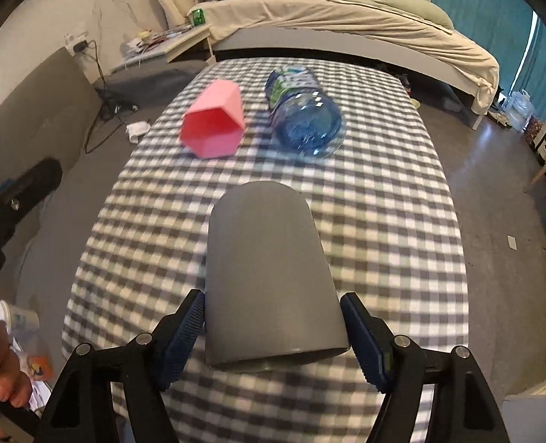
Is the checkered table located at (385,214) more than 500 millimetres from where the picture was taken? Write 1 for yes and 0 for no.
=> 0
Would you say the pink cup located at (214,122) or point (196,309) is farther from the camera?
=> the pink cup located at (214,122)
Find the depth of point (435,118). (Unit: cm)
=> about 107.7 centimetres
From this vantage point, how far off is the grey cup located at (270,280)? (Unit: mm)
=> about 90 millimetres
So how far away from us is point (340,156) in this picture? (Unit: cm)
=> about 22.8 centimetres
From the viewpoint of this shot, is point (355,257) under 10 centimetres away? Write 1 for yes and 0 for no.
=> 0
